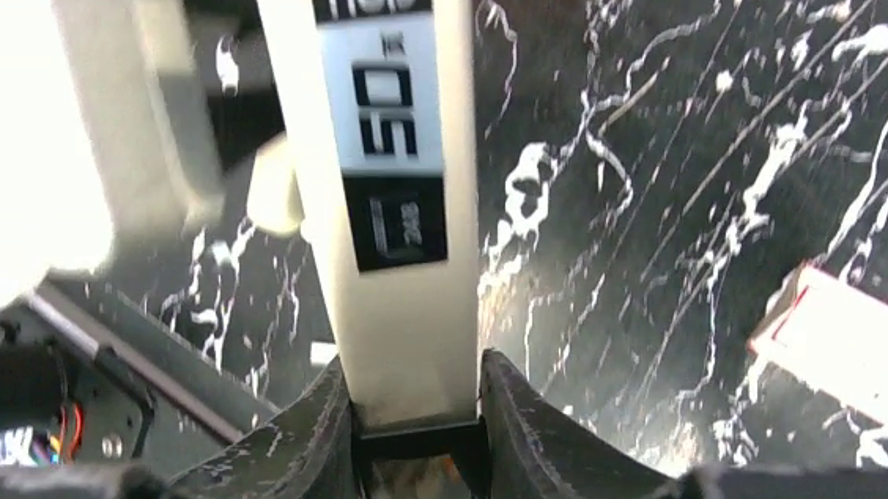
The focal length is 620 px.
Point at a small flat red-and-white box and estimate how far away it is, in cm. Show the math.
Location: (854, 353)
Edge pixels: (834, 397), (884, 302)
Apparent span = sqrt((884 - 834)^2 + (397 - 302)^2) = 107 px
Actual span: about 4.1 cm
Depth = focal length * actual span / apparent span = 620 * 4.1 / 107 = 23.8 cm
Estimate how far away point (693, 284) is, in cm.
27.2
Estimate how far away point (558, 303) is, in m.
0.299
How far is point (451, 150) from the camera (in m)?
0.084
